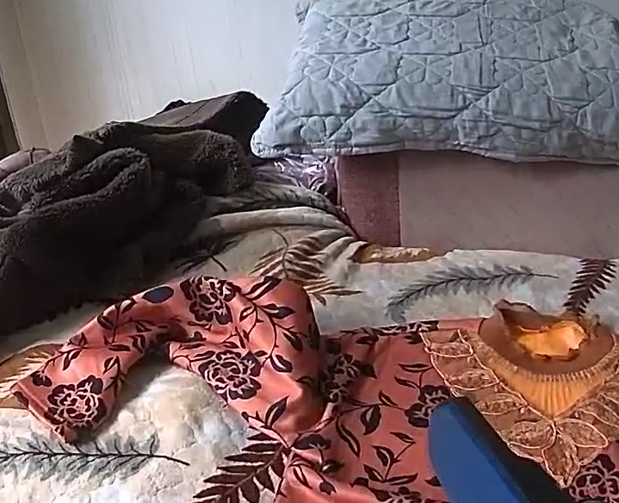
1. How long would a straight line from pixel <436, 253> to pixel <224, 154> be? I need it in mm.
The distance is about 357 millimeters.
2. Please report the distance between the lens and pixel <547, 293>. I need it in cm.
The depth is 64 centimeters.
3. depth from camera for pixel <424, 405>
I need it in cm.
The camera is 49 centimeters from pixel <424, 405>.
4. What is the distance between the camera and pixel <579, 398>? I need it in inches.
I'd say 19 inches.
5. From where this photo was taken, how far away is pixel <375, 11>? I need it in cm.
84 centimeters, roughly.
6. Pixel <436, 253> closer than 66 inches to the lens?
Yes.
